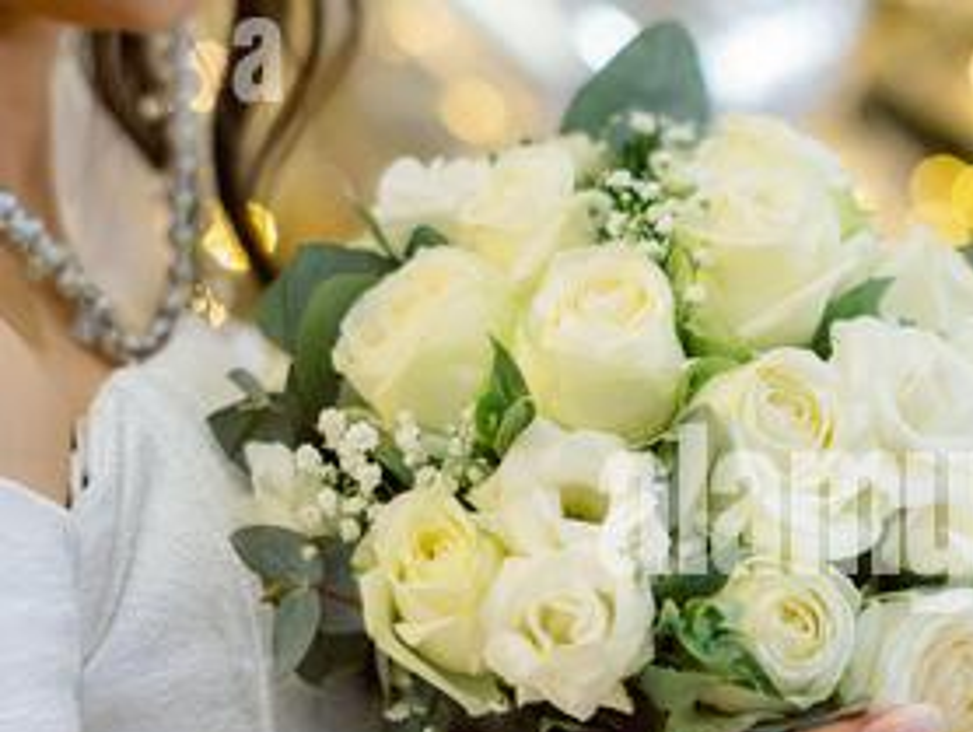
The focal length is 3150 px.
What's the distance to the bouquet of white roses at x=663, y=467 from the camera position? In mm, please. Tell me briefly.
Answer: Along the camera's viewing axis, the bouquet of white roses at x=663, y=467 is 872 millimeters out.
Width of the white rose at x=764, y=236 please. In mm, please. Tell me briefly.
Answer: The physical width of the white rose at x=764, y=236 comes out to 54 millimeters.
